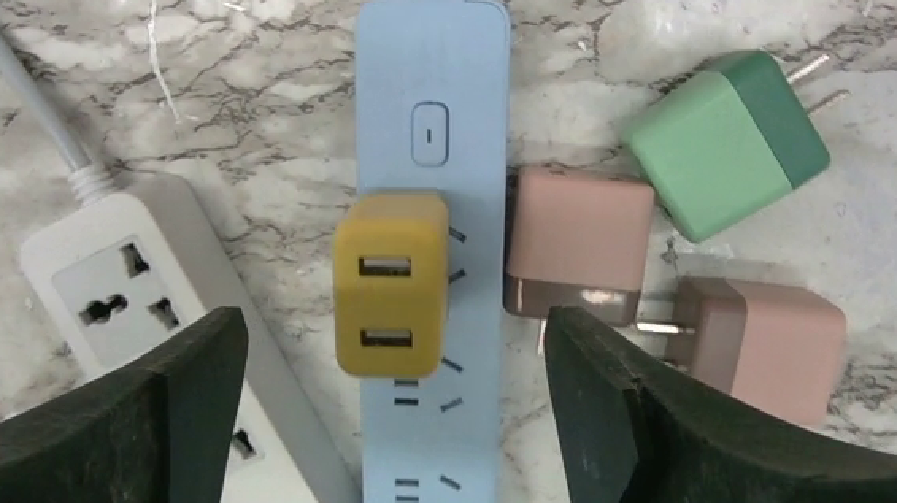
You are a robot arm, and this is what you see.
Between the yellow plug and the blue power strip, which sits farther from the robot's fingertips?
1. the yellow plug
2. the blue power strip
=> 2
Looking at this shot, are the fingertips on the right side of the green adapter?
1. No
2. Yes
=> 1
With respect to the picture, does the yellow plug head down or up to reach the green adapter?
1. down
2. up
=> 2
